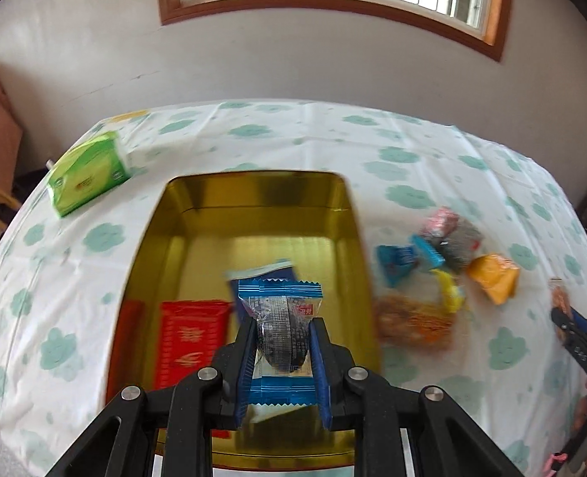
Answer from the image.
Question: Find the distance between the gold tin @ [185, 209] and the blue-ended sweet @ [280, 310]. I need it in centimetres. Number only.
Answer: 19.1

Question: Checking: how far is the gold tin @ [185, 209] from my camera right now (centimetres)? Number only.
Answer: 25.7

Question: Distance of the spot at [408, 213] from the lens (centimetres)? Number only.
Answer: 28.1

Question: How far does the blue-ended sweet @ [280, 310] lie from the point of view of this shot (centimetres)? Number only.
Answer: 11.4

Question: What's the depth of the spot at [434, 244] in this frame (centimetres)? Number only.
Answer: 23.2

